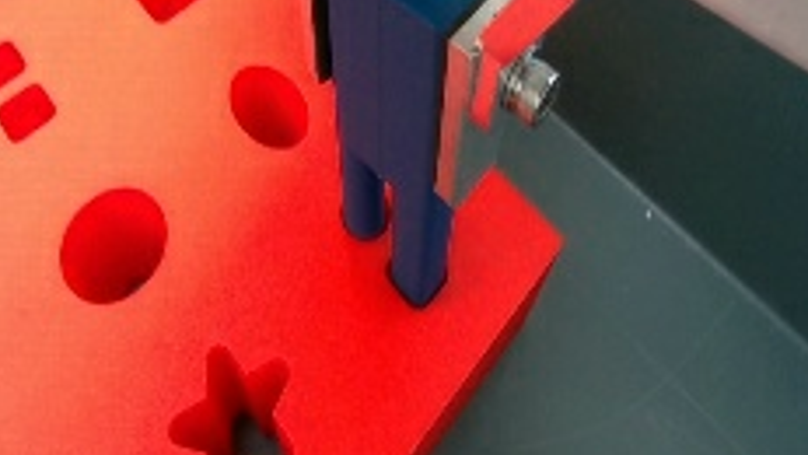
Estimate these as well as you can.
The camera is 0.21 meters above the table.
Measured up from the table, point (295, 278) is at 0.05 meters.
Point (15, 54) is 0.05 meters above the table.
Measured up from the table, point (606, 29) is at 0.04 meters.
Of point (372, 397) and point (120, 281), point (372, 397) is higher.
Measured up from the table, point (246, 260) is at 0.05 meters.
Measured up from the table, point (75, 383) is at 0.05 meters.
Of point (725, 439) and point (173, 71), point (173, 71) is higher.
